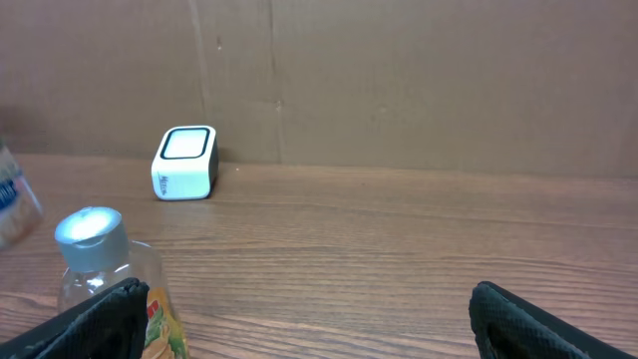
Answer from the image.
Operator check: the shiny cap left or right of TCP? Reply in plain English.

Left!

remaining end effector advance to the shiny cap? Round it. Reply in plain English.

About 7 cm.

